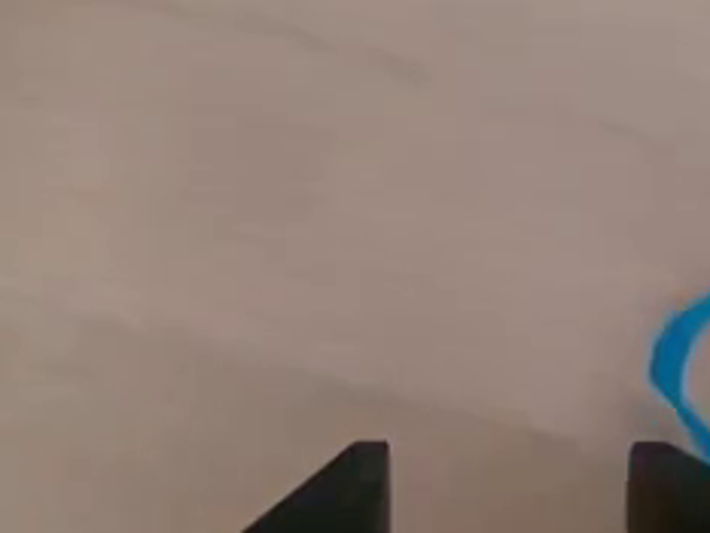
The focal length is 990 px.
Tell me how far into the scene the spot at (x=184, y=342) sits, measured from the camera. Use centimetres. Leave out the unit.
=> 14.6
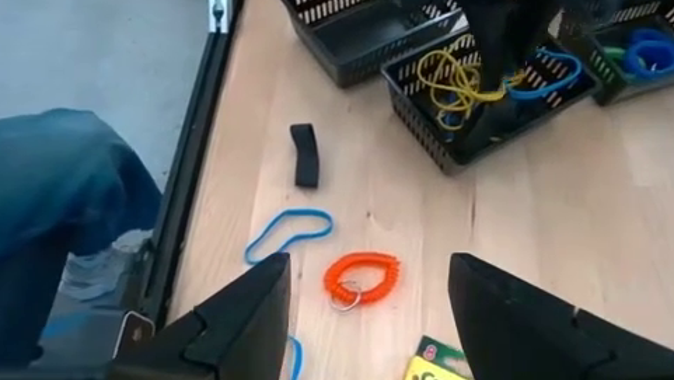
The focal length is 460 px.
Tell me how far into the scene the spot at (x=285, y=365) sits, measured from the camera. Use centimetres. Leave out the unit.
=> 32.6
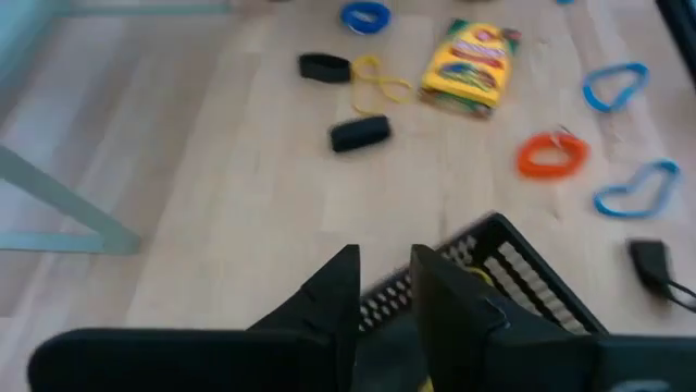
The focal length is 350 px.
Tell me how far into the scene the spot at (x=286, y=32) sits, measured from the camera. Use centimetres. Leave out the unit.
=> 40.2
